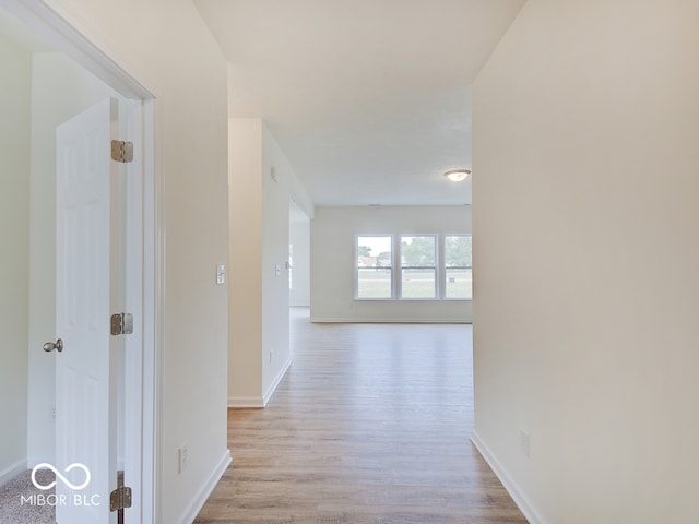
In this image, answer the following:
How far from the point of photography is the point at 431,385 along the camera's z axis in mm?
3834

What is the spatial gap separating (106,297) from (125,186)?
625 millimetres

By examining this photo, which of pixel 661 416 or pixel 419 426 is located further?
pixel 419 426

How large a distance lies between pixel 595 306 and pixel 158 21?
6.96ft

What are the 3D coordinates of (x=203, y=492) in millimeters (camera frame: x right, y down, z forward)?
(-800, 1267, 1908)

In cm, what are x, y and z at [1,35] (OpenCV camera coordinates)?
(-202, -131, 202)

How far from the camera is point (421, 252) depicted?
8.25 meters

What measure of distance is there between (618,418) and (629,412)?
0.07m

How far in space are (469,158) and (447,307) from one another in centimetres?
440

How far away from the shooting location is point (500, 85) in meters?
2.12

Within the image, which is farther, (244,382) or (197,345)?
(244,382)

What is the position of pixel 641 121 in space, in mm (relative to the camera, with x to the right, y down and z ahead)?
(893, -429, 1063)

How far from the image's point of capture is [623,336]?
3.76ft

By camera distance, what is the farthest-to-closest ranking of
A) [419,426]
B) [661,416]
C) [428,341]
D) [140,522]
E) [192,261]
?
[428,341] → [419,426] → [192,261] → [140,522] → [661,416]

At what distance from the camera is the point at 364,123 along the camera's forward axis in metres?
3.36

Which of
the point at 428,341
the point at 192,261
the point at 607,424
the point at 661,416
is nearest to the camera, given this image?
the point at 661,416

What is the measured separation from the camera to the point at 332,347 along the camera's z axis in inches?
222

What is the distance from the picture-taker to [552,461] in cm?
157

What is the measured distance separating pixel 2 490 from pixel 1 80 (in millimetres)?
2367

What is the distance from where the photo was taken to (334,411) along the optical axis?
3141 millimetres

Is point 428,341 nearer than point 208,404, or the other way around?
point 208,404

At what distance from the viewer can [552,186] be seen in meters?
1.58

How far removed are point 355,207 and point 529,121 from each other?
6.51m
